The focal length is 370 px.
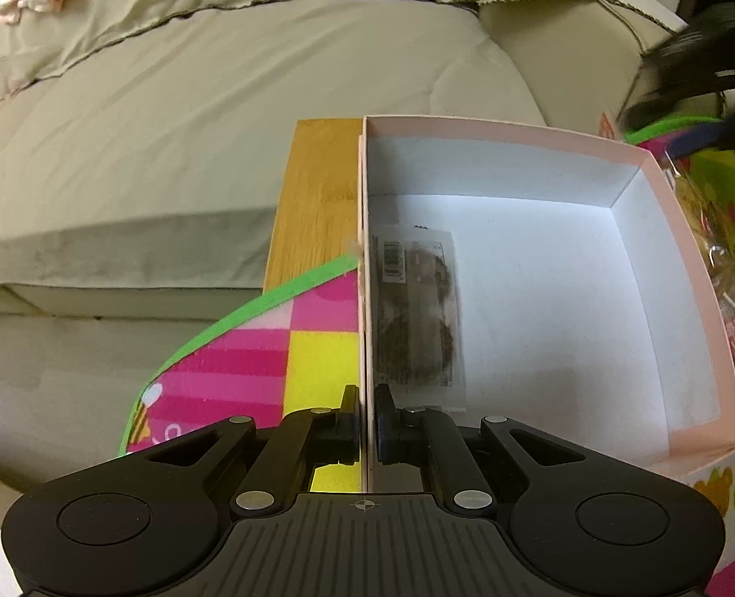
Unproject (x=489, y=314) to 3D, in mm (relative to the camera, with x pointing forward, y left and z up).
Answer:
(199, -68, -9)

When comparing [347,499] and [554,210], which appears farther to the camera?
[554,210]

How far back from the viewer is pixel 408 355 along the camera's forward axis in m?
0.188

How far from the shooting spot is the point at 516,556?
41 millimetres

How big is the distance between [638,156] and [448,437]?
244mm

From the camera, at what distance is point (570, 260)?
214 mm

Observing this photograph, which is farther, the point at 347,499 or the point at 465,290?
the point at 465,290

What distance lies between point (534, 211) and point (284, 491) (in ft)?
0.766

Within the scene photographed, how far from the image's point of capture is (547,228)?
22.4 cm

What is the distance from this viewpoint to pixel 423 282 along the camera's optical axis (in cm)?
20.6

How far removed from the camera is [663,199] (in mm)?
181

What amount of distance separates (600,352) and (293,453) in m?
0.197

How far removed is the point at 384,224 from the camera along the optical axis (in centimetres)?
22.5

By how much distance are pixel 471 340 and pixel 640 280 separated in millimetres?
140

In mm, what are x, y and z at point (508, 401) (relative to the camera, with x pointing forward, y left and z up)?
(179, -75, -54)

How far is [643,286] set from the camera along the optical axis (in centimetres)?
20.1

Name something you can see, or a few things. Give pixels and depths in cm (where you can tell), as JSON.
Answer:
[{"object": "pink box", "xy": [649, 173], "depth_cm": 18.9}, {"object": "bright patterned mat", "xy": [264, 358]}, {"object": "wooden board", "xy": [313, 200]}]

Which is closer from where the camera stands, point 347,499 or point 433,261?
point 347,499
